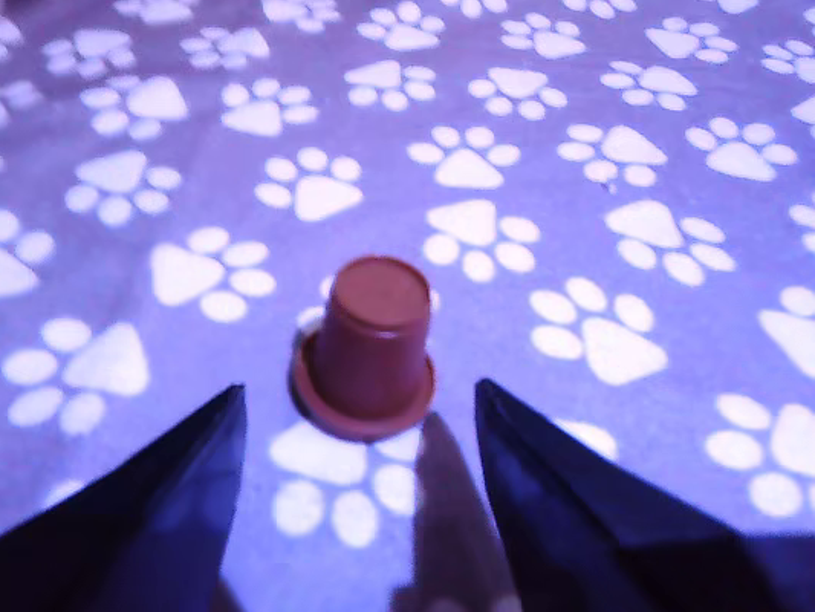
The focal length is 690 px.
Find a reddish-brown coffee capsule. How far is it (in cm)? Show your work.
Position in the image: (361, 371)
Opposite edges: (363, 257), (363, 439)
Size in pixels = 439 − 257 = 182 px
True size ≈ 3.7 cm
Depth = focal length × true size / size in pixels = 690 × 3.7 / 182 = 14.0 cm
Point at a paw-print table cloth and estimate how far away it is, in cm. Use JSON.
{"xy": [139, 103], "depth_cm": 22.9}
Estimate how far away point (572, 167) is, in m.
0.21
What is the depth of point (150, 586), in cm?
8.4
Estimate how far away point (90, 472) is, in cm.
13.7
